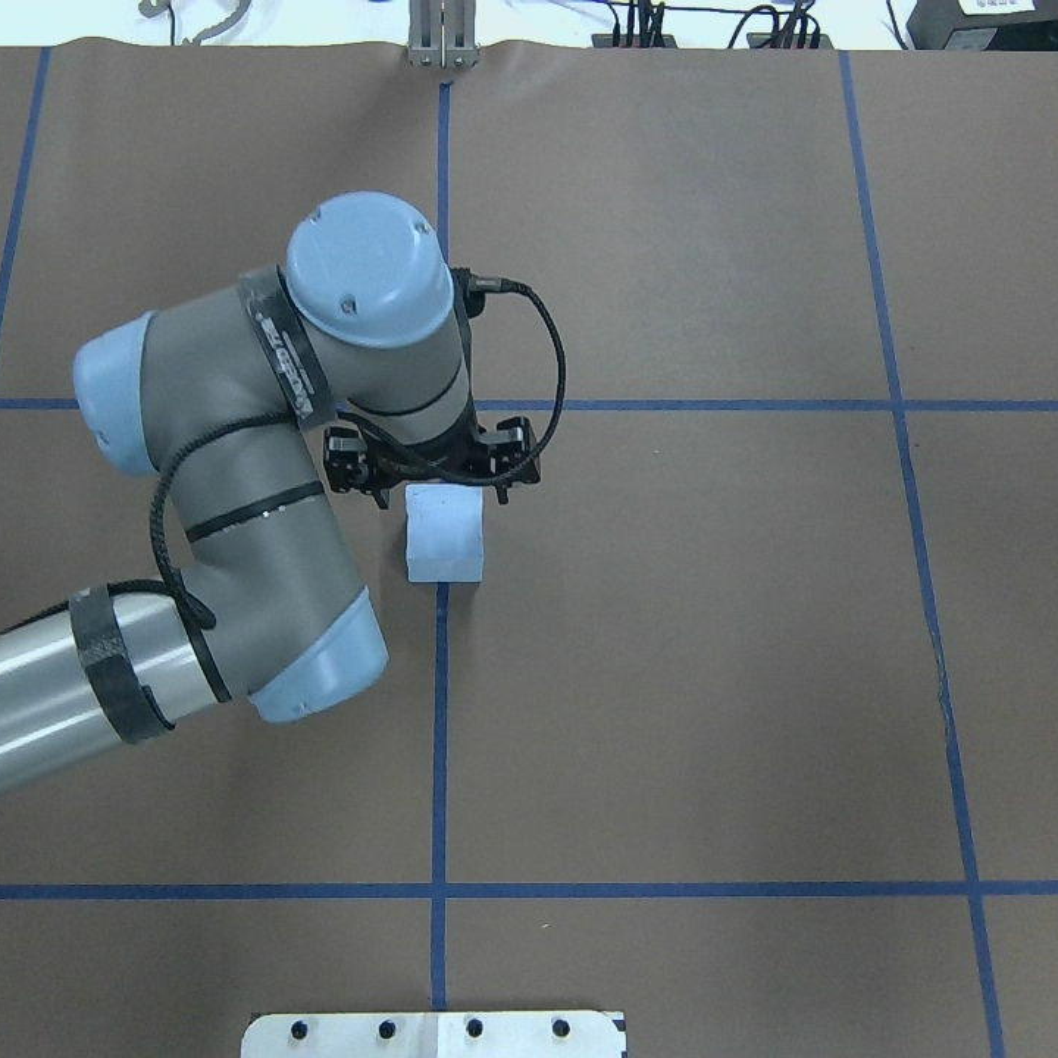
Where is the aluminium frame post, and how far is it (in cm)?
(441, 33), 99.2 cm
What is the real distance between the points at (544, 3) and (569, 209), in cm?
38.9
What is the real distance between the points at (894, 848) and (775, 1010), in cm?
14.9
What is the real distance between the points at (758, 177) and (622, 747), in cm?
56.4
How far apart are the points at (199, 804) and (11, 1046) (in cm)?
19.9
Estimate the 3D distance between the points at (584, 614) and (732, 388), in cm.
24.9
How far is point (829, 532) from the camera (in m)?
0.861
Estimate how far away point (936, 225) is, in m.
0.975
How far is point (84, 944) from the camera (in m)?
0.740
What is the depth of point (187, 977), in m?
0.736
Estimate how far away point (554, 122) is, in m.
1.015
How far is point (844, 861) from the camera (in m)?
0.766
